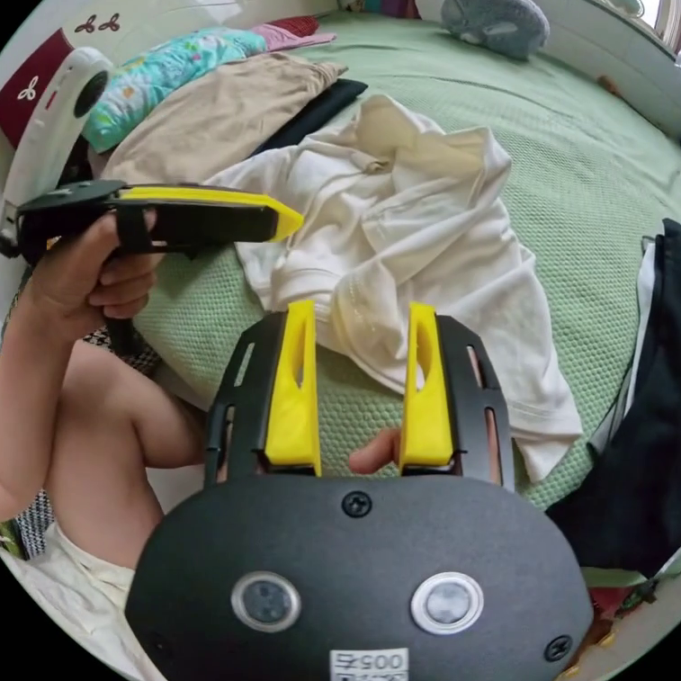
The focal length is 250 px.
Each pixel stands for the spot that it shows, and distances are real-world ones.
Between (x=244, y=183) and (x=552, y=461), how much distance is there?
18.90 inches

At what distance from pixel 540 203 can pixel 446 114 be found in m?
0.25

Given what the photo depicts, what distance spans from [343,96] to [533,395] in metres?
0.56

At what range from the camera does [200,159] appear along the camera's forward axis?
272 mm

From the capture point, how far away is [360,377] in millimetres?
246

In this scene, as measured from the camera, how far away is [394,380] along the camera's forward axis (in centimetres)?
23.5

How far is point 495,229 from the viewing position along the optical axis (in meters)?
0.22

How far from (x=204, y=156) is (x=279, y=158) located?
118 mm

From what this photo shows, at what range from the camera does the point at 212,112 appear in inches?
10.97

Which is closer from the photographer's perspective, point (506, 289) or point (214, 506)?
point (214, 506)

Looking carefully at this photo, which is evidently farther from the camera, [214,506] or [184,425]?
[184,425]

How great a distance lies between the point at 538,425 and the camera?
7.24 inches

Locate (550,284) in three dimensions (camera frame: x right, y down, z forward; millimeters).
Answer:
(250, -61, 229)

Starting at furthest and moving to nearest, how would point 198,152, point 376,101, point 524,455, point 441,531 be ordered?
1. point 198,152
2. point 376,101
3. point 524,455
4. point 441,531

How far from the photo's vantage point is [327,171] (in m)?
0.26

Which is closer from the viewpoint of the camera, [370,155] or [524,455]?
[524,455]

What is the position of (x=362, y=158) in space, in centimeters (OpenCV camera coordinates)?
(2.6, -24.1, 28.0)

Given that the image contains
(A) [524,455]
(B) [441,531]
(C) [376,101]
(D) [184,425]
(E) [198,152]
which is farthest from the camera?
(D) [184,425]

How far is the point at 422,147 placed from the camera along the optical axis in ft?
0.80

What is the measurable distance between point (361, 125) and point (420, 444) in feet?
1.21

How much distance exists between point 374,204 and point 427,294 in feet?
0.43

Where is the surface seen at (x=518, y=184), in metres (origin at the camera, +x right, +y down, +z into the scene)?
(0.263, -0.227, 0.266)

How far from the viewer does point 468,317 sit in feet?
0.71
